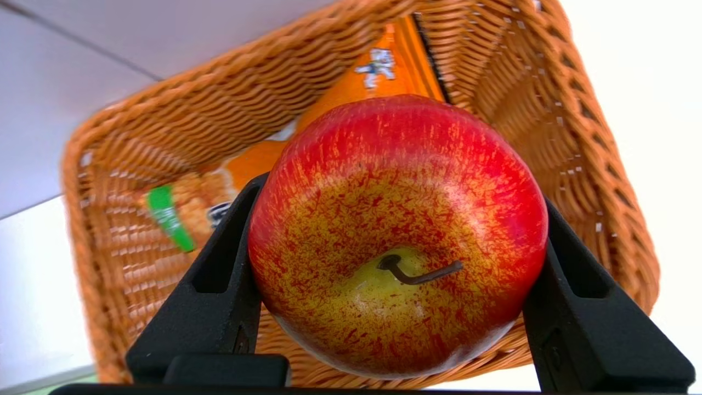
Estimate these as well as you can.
(1) Where in the image do you see a red-and-yellow apple, and how far from the camera (in millimetres)?
Solution: x=397, y=230, 74 mm
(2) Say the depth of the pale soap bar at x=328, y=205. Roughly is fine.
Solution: I can't spot any pale soap bar.
(3) What's the camera's distance to the spot at x=428, y=221? Roughly is fine.
Solution: About 73 mm.
(4) Given the spot at x=154, y=232 and the spot at x=321, y=22, return the one farther from the camera.
Solution: The spot at x=154, y=232.
